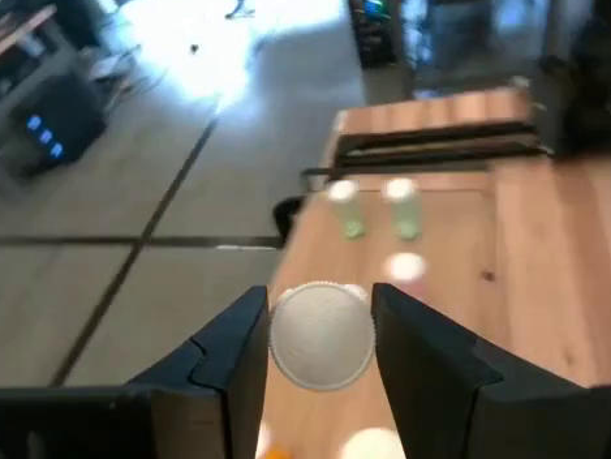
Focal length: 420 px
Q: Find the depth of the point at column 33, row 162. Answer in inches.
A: About 121.6 inches.
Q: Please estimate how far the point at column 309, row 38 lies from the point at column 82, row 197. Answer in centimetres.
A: About 205.2 centimetres.
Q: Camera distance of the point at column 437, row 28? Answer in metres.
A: About 2.673 metres.
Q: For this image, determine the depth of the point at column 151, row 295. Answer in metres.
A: About 1.909 metres.
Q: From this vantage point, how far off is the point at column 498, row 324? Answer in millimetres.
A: About 495 millimetres.
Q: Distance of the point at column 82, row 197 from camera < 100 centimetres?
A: No.
